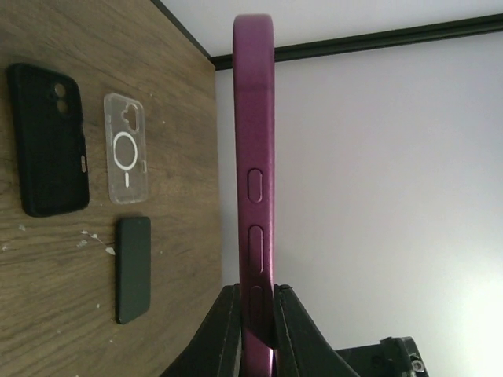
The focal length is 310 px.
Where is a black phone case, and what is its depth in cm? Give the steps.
Pixel: (49, 133)
Opposite edges: (41, 68), (58, 213)
Size in pixels = sqrt((58 - 41)**2 + (213 - 68)**2) = 146 px
True size ~ 15.2 cm
Distance from the camera = focal length * true size / size in pixels = 310 * 15.2 / 146 = 32.3 cm
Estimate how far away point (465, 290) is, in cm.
71.9
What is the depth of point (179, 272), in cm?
59.3
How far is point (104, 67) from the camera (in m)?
0.413
